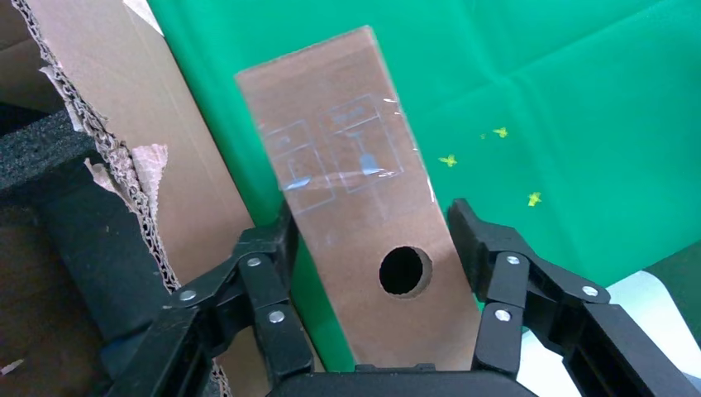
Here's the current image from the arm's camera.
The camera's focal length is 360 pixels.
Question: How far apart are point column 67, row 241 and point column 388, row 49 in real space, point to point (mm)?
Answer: 413 millimetres

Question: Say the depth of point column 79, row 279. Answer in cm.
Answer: 40.7 centimetres

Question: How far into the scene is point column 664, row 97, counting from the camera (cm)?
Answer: 40.1 centimetres

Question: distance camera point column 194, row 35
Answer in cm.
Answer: 35.3 centimetres

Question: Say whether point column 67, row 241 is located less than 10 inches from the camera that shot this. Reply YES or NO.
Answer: NO

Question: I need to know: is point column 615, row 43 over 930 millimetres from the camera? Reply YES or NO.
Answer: NO

